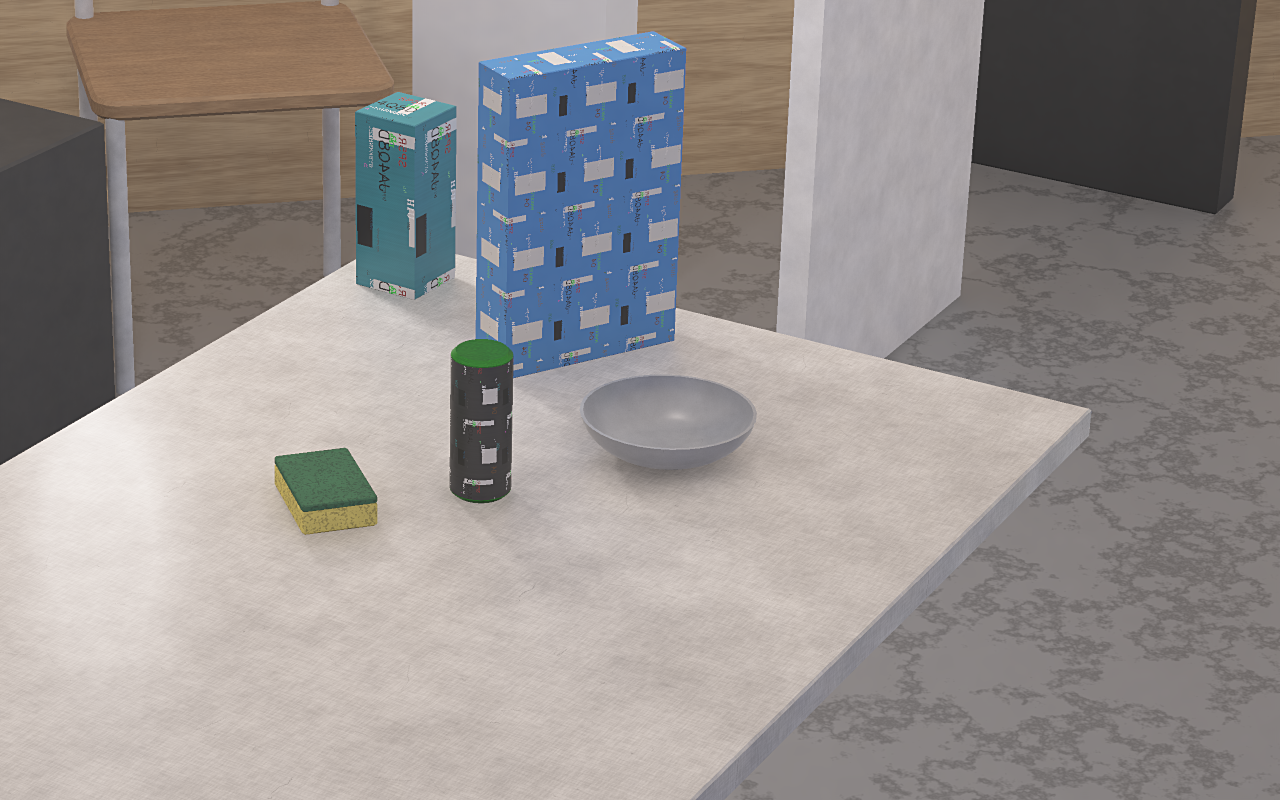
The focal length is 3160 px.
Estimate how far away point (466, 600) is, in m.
2.547
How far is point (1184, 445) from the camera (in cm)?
464.7
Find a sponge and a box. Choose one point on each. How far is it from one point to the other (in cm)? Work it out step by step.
Sponge: pixel (325, 491), depth ≈ 265.4 cm
Box: pixel (579, 199), depth ≈ 290.4 cm
Difference in the image plane ≈ 33.4 cm
Depth difference = 290.4 - 265.4 = 25.0 cm
Total distance = sqrt(difference in the image plane^2 + depth difference^2) = sqrt(33.4^2 + 25.0^2) = 41.7 cm
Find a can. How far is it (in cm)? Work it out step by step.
Pixel: (481, 420)
Opposite edges: (482, 339), (482, 502)
Span in the image = 502 - 339 = 163 px
True span ≈ 14.1 cm
Distance from the camera = focal length * true span / span in the image = 3160 * 14.1 / 163 = 273.3 cm
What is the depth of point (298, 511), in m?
2.643
